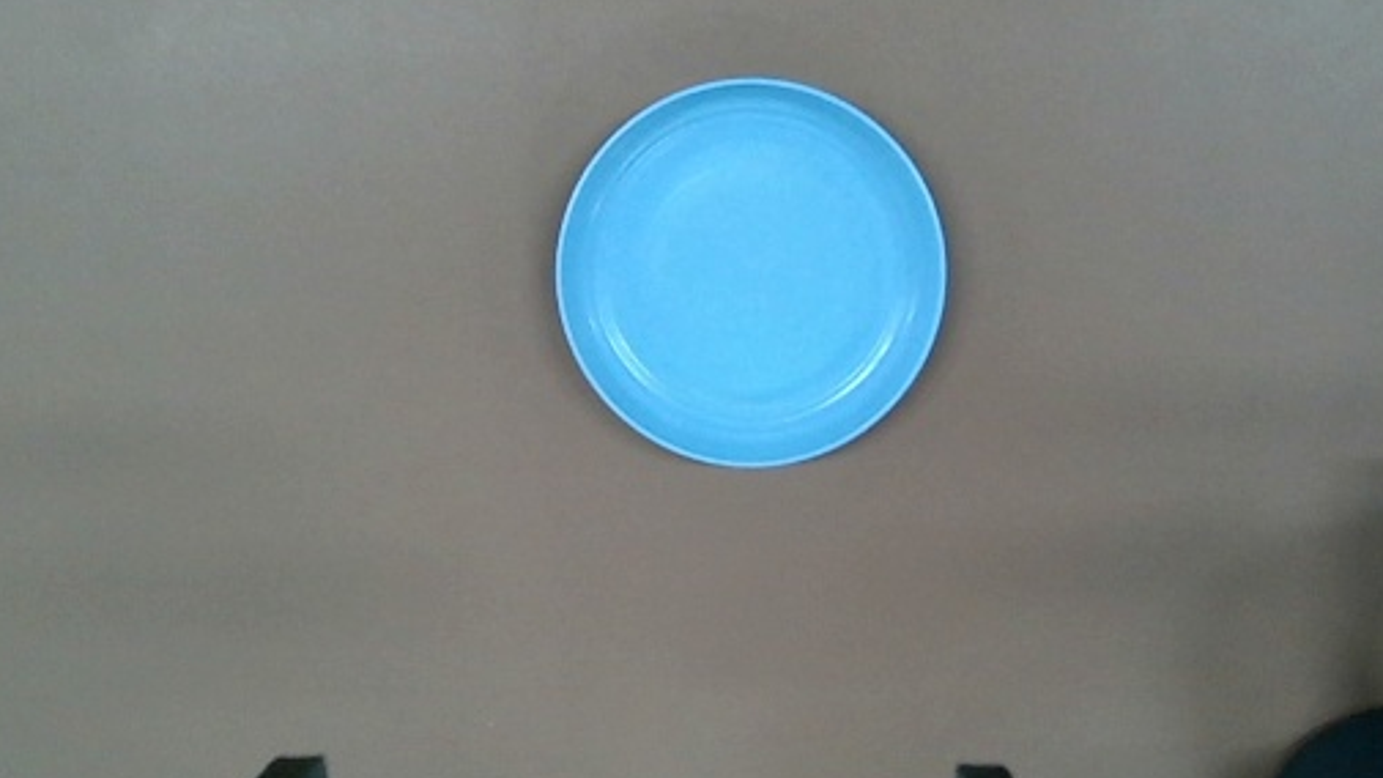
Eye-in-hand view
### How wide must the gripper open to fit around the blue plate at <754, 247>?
20.0 cm

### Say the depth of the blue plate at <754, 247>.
55.6 cm

